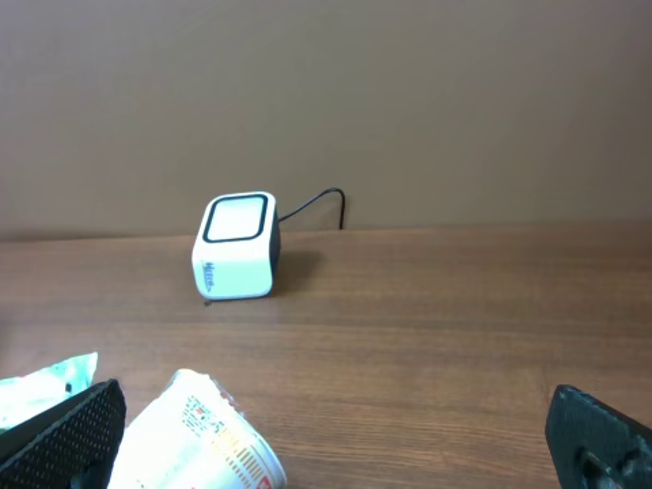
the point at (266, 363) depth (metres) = 0.398
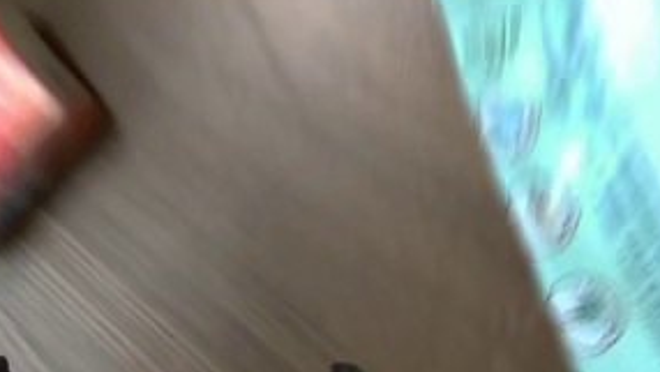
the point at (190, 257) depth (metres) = 0.208
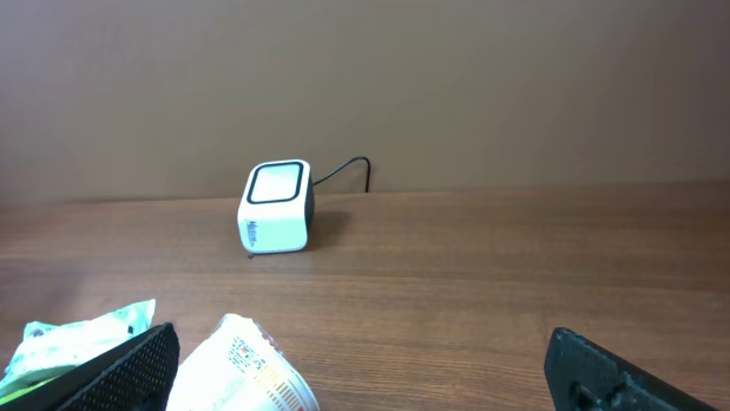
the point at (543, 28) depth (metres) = 0.492
